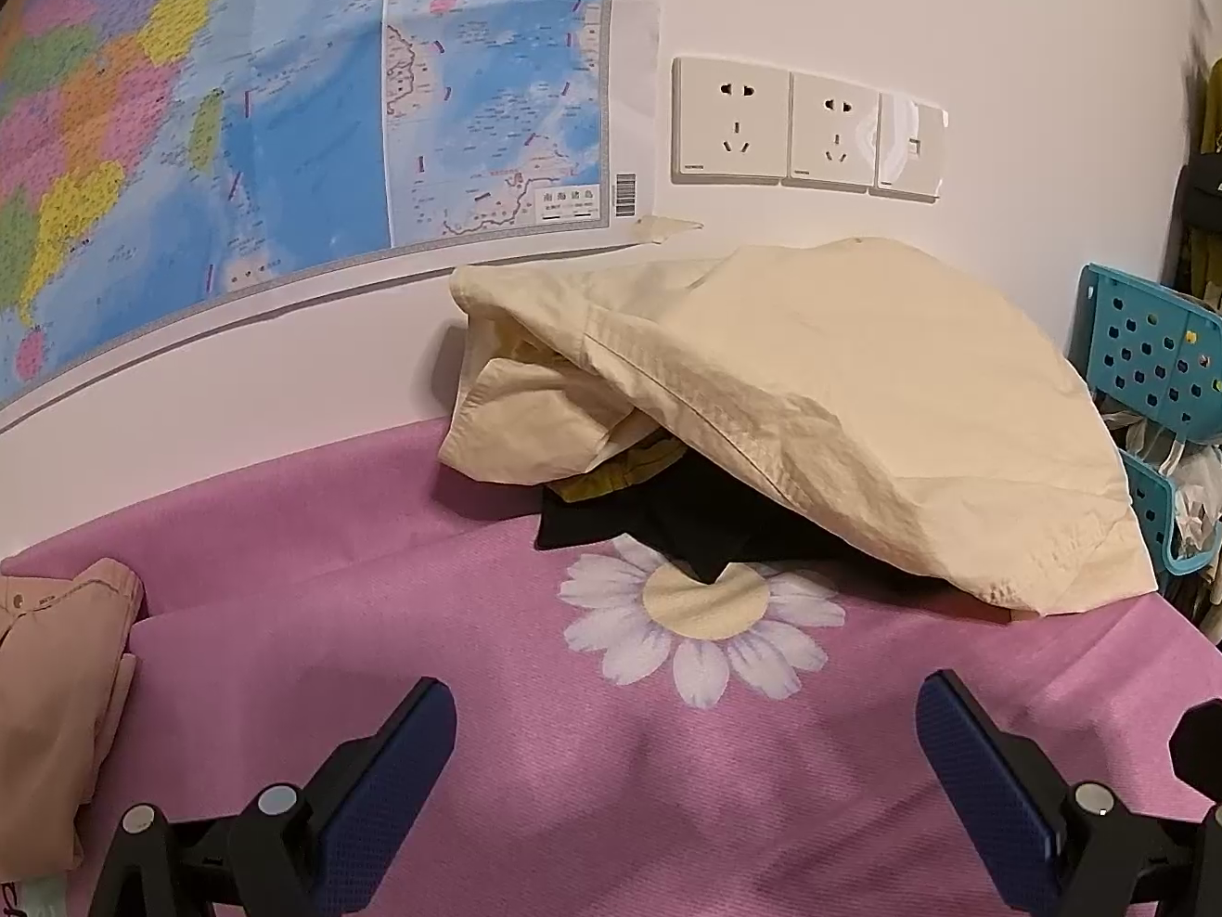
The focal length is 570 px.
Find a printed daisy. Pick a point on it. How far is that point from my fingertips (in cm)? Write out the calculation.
Where the fingertips would meet: pixel (678, 670), depth ≈ 13.1 cm
Printed daisy: pixel (652, 615), depth ≈ 28.2 cm
Ahead = object depth - fingertip depth = 28.2 - 13.1 = 15.1 cm
Right of the fingertips ≈ -1.3 cm
Down from the fingertips ≈ 1.2 cm
Total distance = sqrt(ahead^2 + right^2 + down^2) = sqrt(15.1^2 + (-1.3)^2 + 1.2^2) = 15.2 cm
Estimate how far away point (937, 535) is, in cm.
23.9
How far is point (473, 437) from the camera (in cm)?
29.0
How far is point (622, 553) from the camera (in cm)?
32.0
